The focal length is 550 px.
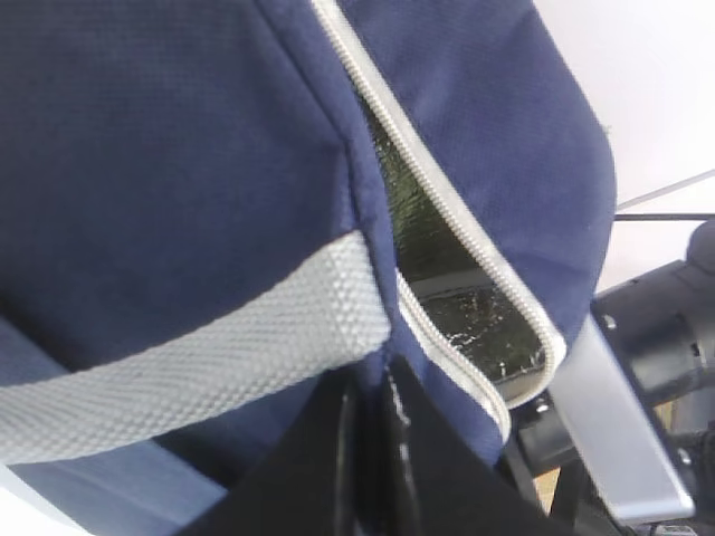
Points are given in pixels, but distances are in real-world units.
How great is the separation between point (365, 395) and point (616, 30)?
2.625ft

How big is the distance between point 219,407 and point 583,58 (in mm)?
817

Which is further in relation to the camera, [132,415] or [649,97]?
[649,97]

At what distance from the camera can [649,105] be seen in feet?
2.65

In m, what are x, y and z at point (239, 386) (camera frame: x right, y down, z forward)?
(-0.023, 0.026, 0.106)

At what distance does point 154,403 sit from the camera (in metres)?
0.11

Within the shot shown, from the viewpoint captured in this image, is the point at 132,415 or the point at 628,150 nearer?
the point at 132,415

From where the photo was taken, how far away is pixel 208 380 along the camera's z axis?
0.355 feet

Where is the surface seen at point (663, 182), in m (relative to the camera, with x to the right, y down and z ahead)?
(0.493, -0.109, 0.895)

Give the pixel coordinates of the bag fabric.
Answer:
(167,166)

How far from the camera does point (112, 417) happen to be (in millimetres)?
111

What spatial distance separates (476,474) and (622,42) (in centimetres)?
82.7

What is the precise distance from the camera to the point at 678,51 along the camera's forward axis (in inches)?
29.35

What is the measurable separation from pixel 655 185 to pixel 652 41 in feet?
0.82

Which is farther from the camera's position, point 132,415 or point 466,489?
point 132,415

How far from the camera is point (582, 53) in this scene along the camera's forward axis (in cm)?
77.9

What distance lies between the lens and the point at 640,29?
74.1 centimetres

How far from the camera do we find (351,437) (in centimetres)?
8.9
